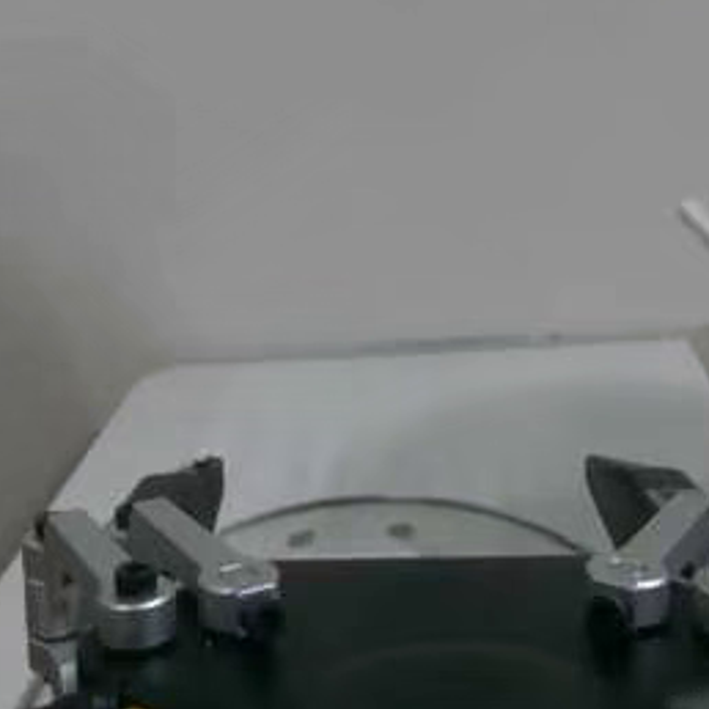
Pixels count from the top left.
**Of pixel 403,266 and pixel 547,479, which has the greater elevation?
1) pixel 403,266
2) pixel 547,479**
1

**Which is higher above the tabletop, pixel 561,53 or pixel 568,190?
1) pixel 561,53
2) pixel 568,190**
1

